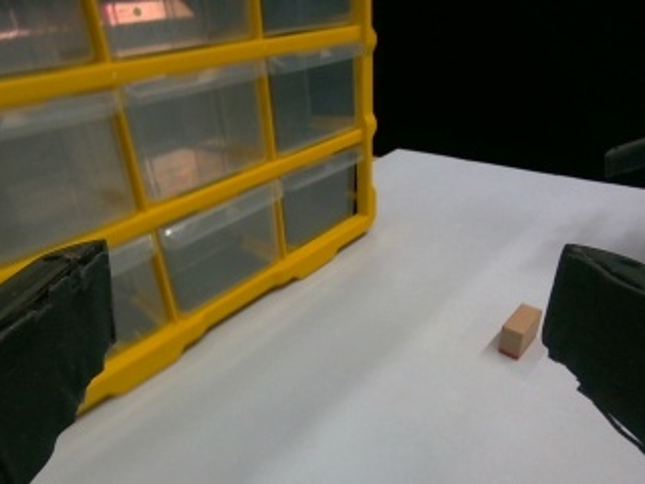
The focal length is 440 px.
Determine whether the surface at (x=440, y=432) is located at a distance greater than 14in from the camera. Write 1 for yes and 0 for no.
0
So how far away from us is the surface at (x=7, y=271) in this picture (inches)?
9.2in
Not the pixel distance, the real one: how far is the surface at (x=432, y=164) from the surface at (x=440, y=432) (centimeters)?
48.5cm
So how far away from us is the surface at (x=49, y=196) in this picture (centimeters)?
24.5cm
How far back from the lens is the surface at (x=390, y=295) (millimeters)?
399mm
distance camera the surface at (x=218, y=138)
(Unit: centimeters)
32.6cm
